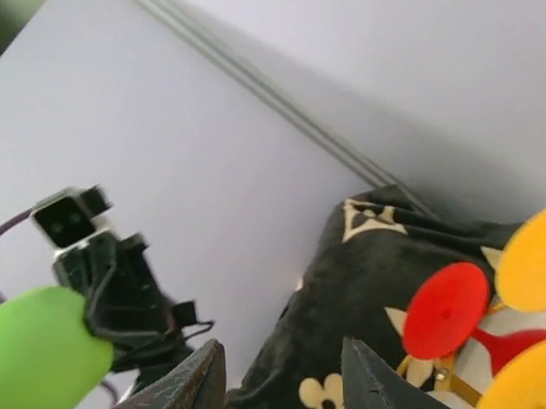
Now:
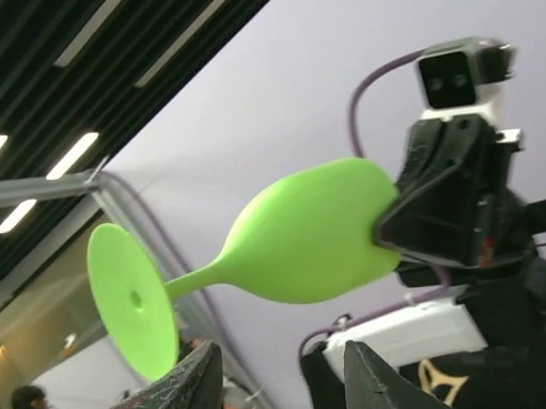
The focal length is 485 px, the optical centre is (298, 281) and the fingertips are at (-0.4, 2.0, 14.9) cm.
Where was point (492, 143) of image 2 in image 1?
[126, 248]
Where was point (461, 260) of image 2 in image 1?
[156, 329]
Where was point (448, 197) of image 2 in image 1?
[120, 290]
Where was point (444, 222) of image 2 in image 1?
[127, 307]
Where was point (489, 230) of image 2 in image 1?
[164, 303]
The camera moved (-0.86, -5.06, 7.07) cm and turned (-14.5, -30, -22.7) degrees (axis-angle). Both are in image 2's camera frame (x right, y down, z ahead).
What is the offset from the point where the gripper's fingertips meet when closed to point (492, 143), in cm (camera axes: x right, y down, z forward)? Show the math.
Same point in image 1: (126, 248)
Lens distortion: too large to triangulate
Depth ≈ 31.9 cm
Right of the camera = (x − centre x) × depth ÷ focal length = (492 − 298) × 31.9 ÷ 485 = 12.8 cm
Down from the camera = (y − centre y) × depth ÷ focal length = (143 − 281) × 31.9 ÷ 485 = -9.1 cm
From the fingertips = (right, down, depth) − fingertips = (12.8, -9.1, 31.9) − (-0.4, 2.0, 14.9) = (13.2, -11.1, 17.0) cm
Is that point where the fingertips would close? no
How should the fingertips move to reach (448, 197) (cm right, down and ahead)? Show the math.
Same point in image 1: (120, 290)
Lens distortion: small
Without the rotation = (120, 290) rotated by (14.5, 30, 22.7) degrees = (411, 149)
Shift in y = 149 − 197 = -48 px
Pixels from centre = 149 − 281 = -132 px
Depth = (focal length × move down − pixels from centre × move ahead) ÷ shift = (485 × (-5.06) − (-132) × 7.07) ÷ (-48) = (-2454.1 − (-933.24)) ÷ (-48) = -1520.86 ÷ (-48) = 31.7 cm
Right of the camera = (x − centre x) × depth ÷ focal length = (448 − 298) × 31.7 ÷ 485 = 9.8 cm
Down from the camera = (y − centre y) × depth ÷ focal length = (197 − 281) × 31.7 ÷ 485 = -5.5 cm
From the fingertips = (right, down, depth) − fingertips = (9.8, -5.5, 31.7) − (-0.4, 2.0, 14.9) = (10.2, -7.5, 16.8) cm
Is that point where the fingertips would close? no
